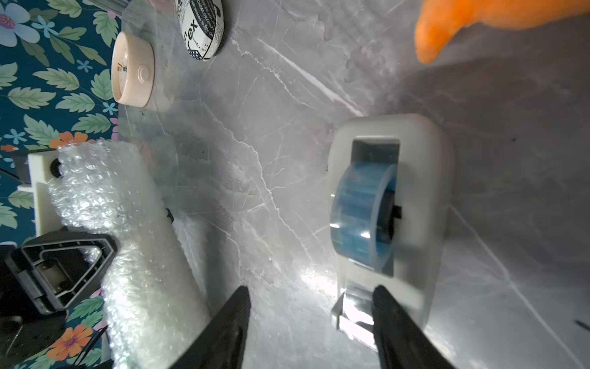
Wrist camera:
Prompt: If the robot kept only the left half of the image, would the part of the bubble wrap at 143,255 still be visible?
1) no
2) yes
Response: 2

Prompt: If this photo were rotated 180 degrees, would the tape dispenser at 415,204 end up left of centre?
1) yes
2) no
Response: 1

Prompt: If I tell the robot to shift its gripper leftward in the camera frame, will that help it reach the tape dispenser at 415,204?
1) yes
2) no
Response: 2

